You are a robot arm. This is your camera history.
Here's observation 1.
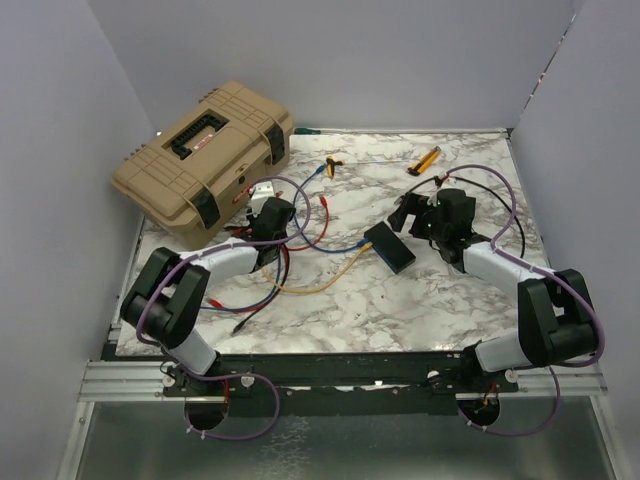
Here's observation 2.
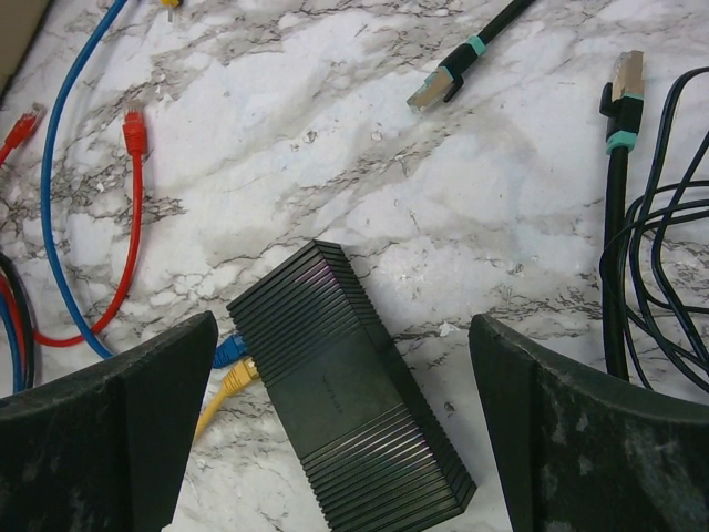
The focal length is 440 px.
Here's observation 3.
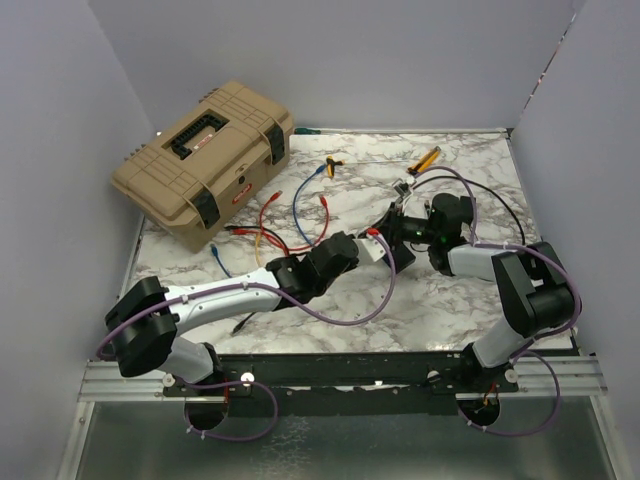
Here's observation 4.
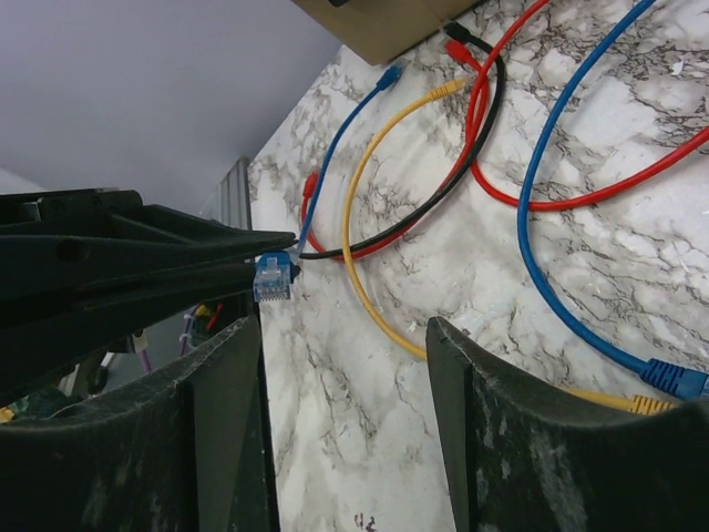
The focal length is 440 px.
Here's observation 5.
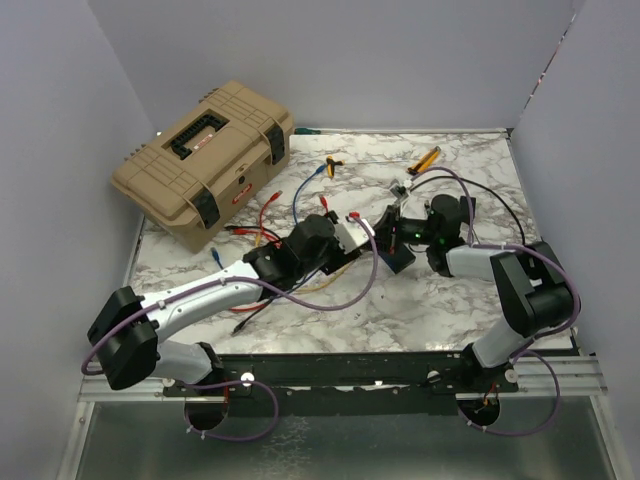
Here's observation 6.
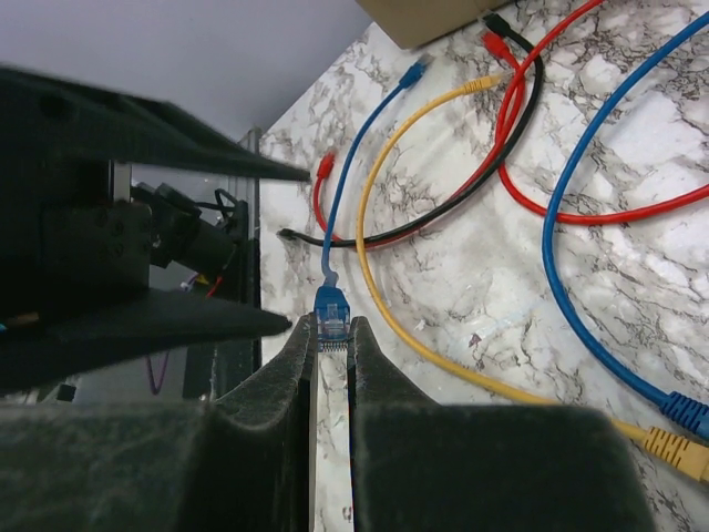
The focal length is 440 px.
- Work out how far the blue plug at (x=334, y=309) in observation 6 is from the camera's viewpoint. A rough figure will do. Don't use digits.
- sixteen centimetres
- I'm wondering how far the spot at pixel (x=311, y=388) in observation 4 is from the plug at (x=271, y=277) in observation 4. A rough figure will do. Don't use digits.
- twenty-four centimetres
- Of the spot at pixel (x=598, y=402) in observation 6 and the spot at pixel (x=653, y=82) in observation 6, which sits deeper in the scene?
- the spot at pixel (x=653, y=82) in observation 6
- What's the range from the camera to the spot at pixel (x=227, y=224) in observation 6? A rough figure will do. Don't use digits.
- sixty centimetres
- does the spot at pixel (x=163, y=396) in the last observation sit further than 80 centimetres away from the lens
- no
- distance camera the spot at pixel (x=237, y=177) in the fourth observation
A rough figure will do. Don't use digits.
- seventy-four centimetres
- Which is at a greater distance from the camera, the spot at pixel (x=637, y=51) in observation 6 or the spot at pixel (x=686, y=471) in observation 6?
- the spot at pixel (x=637, y=51) in observation 6
